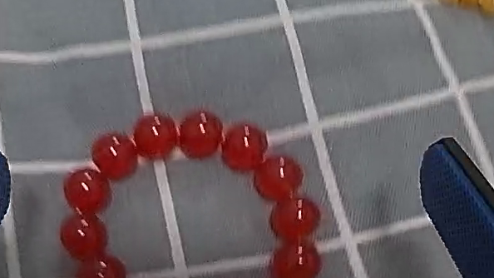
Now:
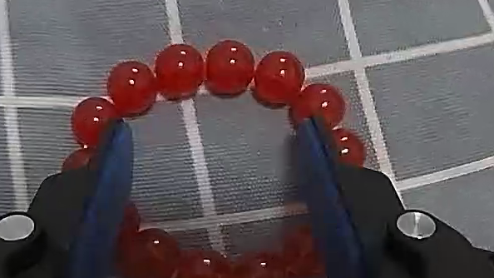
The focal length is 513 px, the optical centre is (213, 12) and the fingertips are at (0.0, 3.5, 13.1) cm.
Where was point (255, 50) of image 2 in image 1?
[223, 117]
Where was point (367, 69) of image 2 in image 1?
[324, 131]
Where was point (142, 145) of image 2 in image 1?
[123, 205]
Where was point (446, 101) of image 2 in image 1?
[401, 159]
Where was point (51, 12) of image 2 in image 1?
[37, 89]
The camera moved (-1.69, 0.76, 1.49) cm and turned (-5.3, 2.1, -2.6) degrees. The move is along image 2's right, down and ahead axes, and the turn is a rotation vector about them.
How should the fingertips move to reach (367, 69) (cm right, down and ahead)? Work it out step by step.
Match in image 1: (324, 131)
Lens distortion: small
Without the rotation = (324, 131) rotated by (5.3, -2.1, 2.6) degrees = (298, 86)
Parallax in x = 298 - 367 = -69 px
Pixels from centre = 298 - 213 = 85 px
Depth = (focal length * move right - pixels from centre * move ahead) / parallax = (513 * (-1.69) - 85 * 1.49) / (-69) = (-866.97 - 126.65) / (-69) = -993.62 / (-69) = 14.4 cm
Right of the camera: about 4.5 cm
Down from the camera: about 1.7 cm
From the fingertips = (right, down, depth) - fingertips = (4.5, 1.7, 14.4) - (0.0, 3.5, 13.1) = (4.5, -1.8, 1.3) cm
Between the fingers? no
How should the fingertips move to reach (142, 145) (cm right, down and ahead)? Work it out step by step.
Match in image 1: (123, 205)
Lens distortion: too large to triangulate
Estimated depth: about 12.8 cm
Right of the camera = (x - centre x) * depth / focal length = (142 - 213) * 12.8 / 513 = -1.8 cm
Down from the camera = (y - centre y) * depth / focal length = (145 - 12) * 12.8 / 513 = 3.3 cm
From the fingertips = (right, down, depth) - fingertips = (-1.8, 3.3, 12.8) - (0.0, 3.5, 13.1) = (-1.8, -0.2, -0.3) cm
Between the fingers? yes
